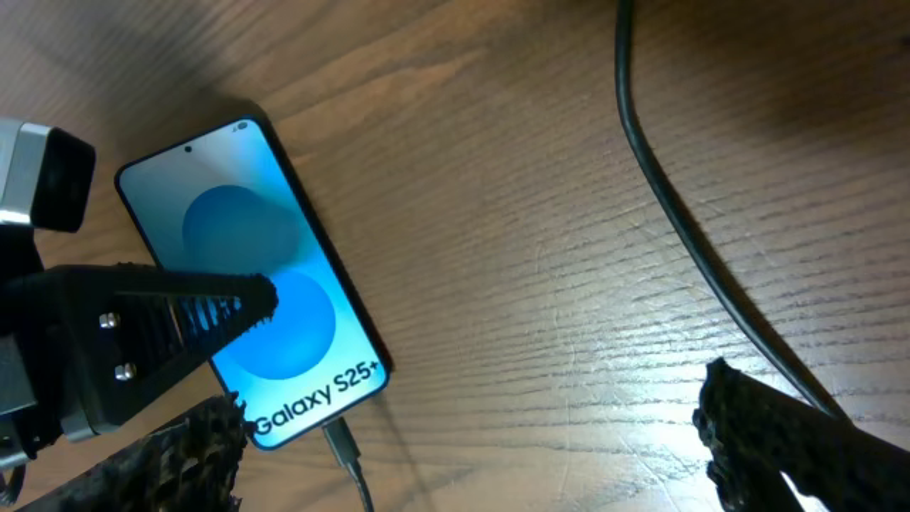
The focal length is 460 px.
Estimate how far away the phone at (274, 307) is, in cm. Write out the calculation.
Actual span ≈ 16.2 cm
Edge pixels: (185, 141), (333, 417)
Span in the image = √((333 − 185)² + (417 − 141)²) = 313 px
Distance from the camera = focal length × actual span / span in the image = 460 × 16.2 / 313 = 23.8 cm
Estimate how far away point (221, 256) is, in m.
0.238
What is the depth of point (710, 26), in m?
0.142
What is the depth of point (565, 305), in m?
0.189
